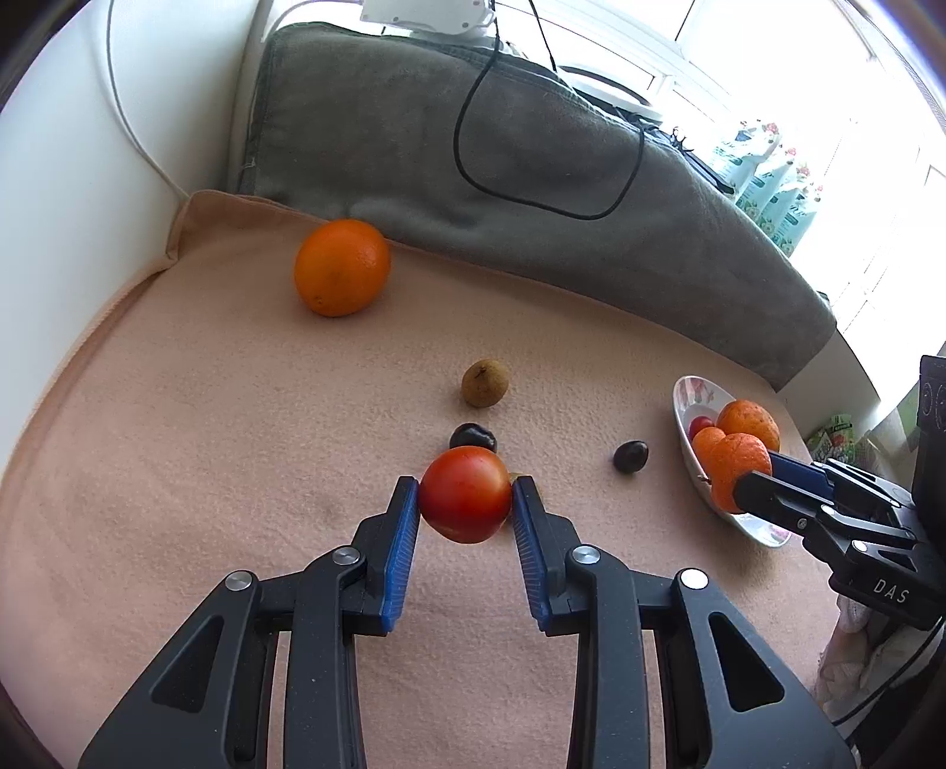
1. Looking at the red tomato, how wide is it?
About 1.2 in
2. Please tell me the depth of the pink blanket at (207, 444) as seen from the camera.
About 5.6 in
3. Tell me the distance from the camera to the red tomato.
About 4.2 in
